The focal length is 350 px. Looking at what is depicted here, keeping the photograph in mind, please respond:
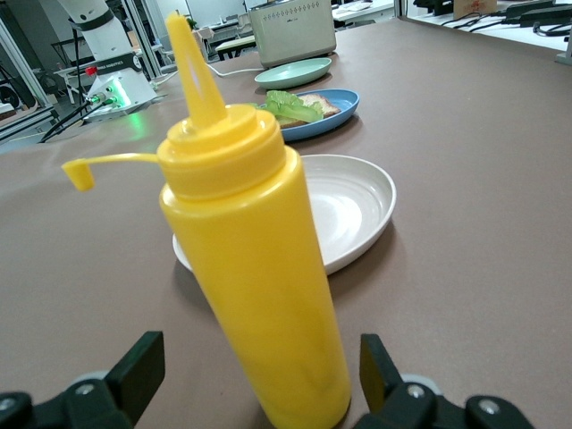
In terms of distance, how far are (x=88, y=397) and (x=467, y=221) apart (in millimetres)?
269

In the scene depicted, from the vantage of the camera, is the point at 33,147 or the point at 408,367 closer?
the point at 408,367

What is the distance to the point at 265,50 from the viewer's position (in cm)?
106.4

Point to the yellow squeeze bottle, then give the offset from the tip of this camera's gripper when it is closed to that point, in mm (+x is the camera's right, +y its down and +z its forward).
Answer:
[254, 295], offset (0, -34, -54)

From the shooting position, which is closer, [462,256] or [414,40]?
[462,256]

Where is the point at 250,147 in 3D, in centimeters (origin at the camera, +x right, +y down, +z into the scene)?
(-1.0, -1.8, 9.1)

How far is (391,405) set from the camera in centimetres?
9.9

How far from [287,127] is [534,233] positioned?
0.354m

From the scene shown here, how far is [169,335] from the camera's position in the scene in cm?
24.3

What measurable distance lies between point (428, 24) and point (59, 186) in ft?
3.973

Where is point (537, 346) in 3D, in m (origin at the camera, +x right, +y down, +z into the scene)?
(0.130, 0.068, 0.178)

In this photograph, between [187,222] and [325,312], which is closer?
[187,222]

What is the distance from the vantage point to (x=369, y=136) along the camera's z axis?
1.520 feet

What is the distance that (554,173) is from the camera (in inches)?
11.78

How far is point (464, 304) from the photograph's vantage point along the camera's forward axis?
0.210m

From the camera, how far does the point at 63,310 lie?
29.4 cm

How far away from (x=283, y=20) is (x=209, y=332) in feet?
3.397

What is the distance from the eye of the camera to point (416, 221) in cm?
28.8
